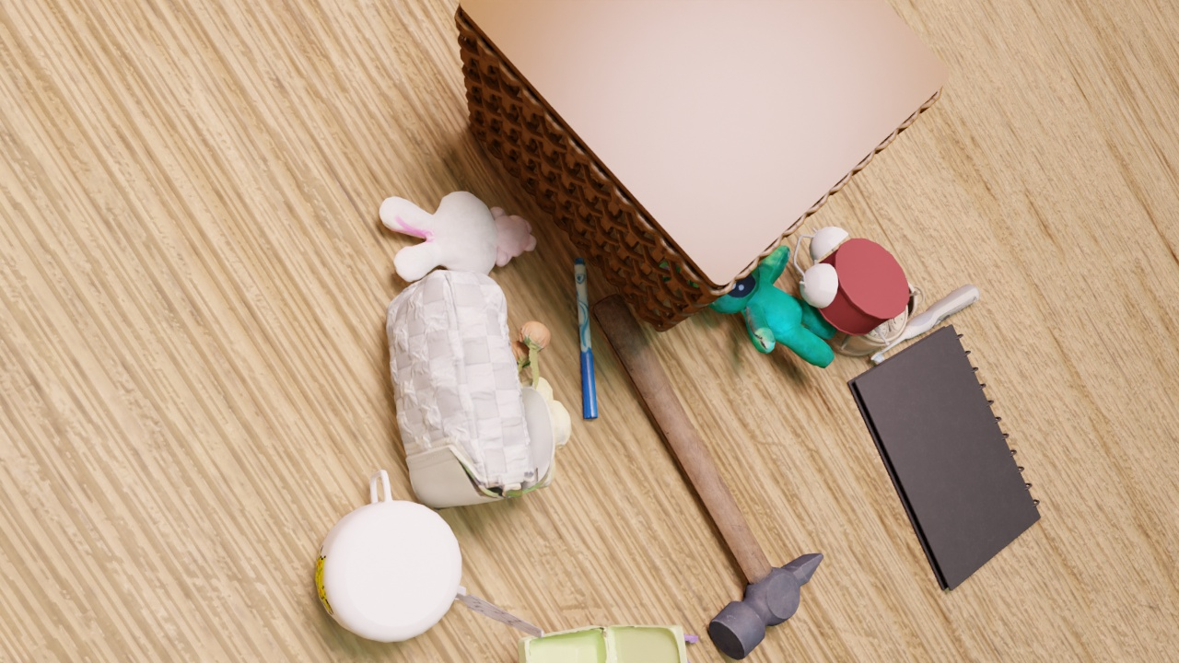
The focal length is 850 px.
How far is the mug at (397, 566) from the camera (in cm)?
59.3
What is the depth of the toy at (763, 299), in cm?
78.4
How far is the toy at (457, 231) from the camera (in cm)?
68.4
